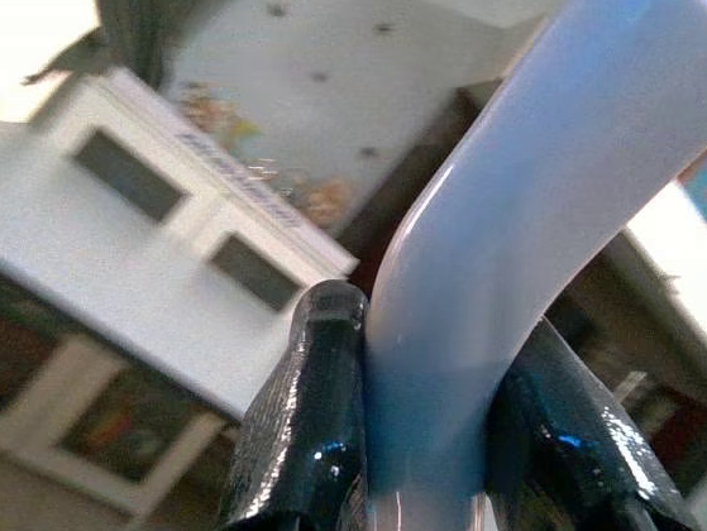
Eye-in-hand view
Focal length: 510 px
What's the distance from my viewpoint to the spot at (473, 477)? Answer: 7.5 centimeters.
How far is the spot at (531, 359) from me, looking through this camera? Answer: 6.6 centimeters.
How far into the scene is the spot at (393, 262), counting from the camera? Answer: 7.1 centimeters.
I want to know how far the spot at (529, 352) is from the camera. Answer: 6.8 centimeters.
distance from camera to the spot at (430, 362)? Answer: 6.8 centimeters.
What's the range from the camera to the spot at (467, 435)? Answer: 7.2 centimeters.
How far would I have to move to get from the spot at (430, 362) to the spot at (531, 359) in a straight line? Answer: 1.3 centimeters.
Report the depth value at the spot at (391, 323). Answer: 7.0 centimeters.
